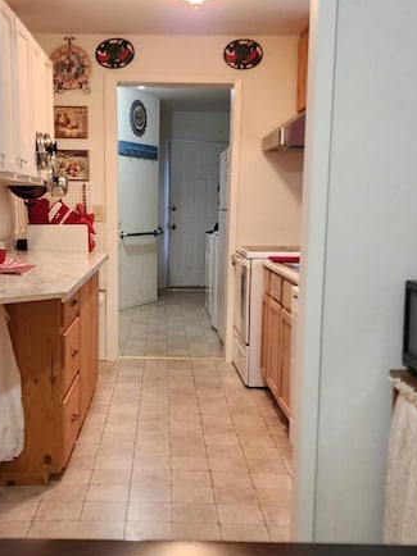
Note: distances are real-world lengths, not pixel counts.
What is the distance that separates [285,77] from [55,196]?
1.84 m

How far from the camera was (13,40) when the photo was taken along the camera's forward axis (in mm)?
3292

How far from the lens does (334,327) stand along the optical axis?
2035 millimetres

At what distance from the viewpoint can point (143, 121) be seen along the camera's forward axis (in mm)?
7618

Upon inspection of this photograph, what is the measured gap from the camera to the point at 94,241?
4805 mm

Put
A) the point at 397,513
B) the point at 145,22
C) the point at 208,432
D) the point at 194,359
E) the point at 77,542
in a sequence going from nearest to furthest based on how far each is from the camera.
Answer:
the point at 77,542 → the point at 397,513 → the point at 208,432 → the point at 145,22 → the point at 194,359

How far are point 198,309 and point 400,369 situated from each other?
5.88 m

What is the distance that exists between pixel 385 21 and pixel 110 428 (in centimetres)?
258

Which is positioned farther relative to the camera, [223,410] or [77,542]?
[223,410]

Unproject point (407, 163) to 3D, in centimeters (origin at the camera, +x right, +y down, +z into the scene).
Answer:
(55, -31, 201)

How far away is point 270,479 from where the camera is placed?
10.4 ft

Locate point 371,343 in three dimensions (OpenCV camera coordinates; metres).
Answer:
(0.47, 0.19, 2.05)

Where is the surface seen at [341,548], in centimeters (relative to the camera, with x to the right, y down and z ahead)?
(20, 41, 105)

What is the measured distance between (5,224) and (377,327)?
2.94 metres

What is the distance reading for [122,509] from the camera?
2807 millimetres

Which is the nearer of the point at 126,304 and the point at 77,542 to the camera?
the point at 77,542

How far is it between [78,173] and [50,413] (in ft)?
8.20

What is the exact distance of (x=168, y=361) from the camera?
534 cm

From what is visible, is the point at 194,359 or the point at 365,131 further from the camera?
the point at 194,359

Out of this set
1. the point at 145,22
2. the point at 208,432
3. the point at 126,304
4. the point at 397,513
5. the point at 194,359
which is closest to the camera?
the point at 397,513

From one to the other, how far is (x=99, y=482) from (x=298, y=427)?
52.9 inches

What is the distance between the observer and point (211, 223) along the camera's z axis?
9.34 metres

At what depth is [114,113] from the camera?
502 cm
